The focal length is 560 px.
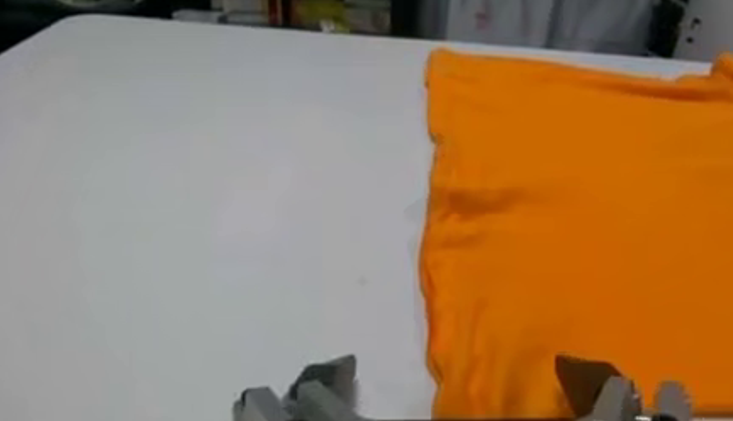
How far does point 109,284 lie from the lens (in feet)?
0.926

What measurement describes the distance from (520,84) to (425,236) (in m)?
0.274

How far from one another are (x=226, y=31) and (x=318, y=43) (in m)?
0.101

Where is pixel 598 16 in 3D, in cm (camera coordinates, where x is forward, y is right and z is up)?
(190.4, 81.7, 68.6)

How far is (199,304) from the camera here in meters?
0.271

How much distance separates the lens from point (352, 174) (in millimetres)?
377

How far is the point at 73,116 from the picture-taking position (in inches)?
17.22

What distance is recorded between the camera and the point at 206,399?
0.225 m

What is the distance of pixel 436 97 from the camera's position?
481 mm

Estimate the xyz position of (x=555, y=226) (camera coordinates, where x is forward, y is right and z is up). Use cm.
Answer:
(32.5, 11.4, -1.0)

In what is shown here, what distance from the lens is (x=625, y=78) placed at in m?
0.527

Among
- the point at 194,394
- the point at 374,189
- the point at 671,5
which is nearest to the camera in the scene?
the point at 194,394

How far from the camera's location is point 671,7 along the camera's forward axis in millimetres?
1718

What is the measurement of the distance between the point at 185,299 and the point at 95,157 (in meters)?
0.164

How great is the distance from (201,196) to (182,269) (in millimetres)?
70

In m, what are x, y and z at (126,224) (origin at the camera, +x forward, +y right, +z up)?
(0.324, -0.130, -0.008)

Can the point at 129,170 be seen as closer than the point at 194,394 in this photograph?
No

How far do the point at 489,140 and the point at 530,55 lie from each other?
24.2 cm

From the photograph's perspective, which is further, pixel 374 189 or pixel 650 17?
pixel 650 17

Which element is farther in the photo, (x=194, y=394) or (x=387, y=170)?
(x=387, y=170)

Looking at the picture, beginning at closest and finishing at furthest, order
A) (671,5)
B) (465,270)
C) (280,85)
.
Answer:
1. (465,270)
2. (280,85)
3. (671,5)

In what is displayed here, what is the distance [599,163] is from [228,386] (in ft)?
0.988

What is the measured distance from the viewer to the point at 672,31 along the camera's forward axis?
1684mm
